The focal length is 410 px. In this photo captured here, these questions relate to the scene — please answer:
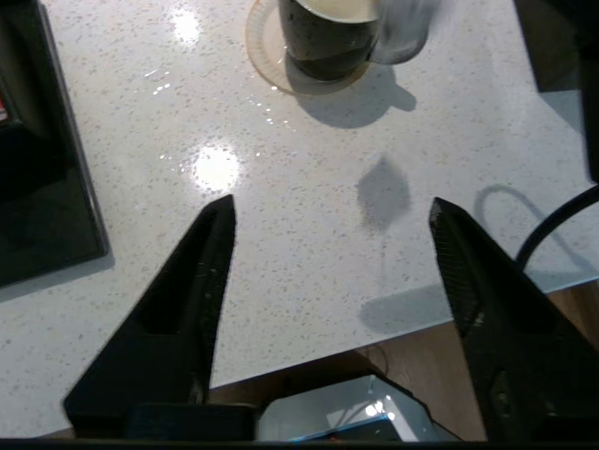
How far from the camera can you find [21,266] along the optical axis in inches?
12.24

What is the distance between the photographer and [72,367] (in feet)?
1.01

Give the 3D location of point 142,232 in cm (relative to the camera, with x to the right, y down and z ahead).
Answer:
(-12.9, 0.6, 33.0)

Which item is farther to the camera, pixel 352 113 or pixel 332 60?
pixel 352 113

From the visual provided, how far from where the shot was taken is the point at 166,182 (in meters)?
0.34

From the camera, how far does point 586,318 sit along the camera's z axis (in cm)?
114.3

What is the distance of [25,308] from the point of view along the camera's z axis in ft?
1.03

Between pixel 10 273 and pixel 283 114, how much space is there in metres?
0.25

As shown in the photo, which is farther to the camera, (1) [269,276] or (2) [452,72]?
(2) [452,72]

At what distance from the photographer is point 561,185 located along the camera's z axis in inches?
14.52

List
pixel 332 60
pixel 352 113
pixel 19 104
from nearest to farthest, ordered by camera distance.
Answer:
pixel 19 104 < pixel 332 60 < pixel 352 113

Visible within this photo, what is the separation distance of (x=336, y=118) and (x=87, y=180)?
0.22 metres

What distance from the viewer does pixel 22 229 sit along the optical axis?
31.7cm

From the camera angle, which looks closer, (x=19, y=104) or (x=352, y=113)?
(x=19, y=104)

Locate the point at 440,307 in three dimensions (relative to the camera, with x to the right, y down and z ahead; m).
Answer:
(0.118, 0.069, 0.339)

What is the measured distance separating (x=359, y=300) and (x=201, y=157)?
0.591ft

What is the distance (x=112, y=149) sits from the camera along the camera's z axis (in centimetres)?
34.0

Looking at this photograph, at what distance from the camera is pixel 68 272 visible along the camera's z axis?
0.32m

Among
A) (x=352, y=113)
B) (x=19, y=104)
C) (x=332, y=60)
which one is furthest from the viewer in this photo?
(x=352, y=113)

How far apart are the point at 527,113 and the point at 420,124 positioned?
0.11 metres

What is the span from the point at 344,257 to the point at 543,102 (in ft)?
0.80

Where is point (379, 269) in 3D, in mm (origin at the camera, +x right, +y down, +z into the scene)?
(67, 37, 342)

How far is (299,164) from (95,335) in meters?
0.21
